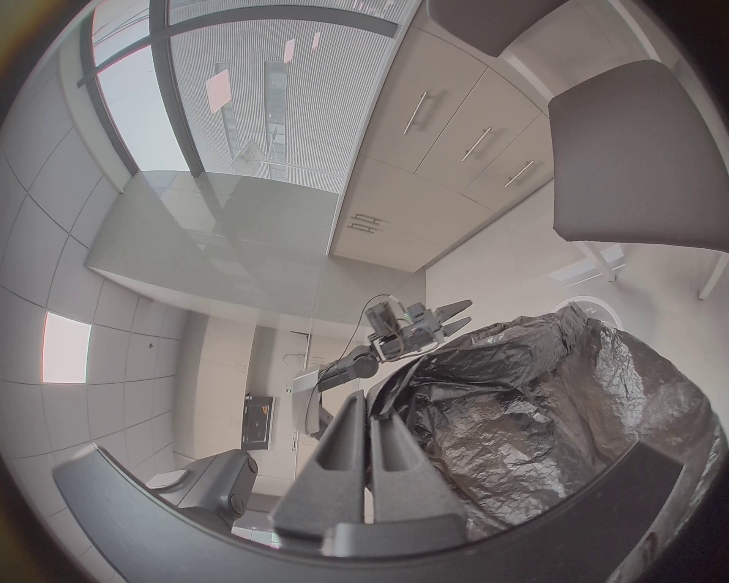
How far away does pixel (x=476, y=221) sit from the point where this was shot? approx. 87 cm
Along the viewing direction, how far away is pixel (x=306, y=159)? approx. 118 cm
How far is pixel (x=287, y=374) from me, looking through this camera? approx. 267 cm
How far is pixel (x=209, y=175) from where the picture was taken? approx. 122 cm
